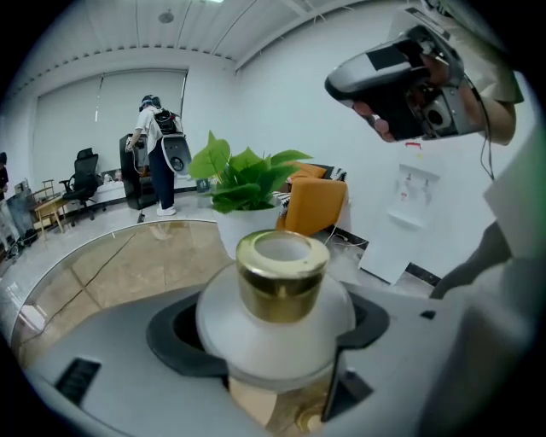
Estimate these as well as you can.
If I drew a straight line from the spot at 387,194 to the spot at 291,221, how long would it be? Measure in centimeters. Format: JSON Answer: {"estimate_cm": 87.7}
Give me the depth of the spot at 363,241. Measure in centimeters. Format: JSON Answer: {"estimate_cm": 109.8}
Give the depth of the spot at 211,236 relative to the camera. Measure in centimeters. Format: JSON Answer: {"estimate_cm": 105.5}
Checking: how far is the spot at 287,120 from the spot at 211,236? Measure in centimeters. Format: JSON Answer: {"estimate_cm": 165.2}
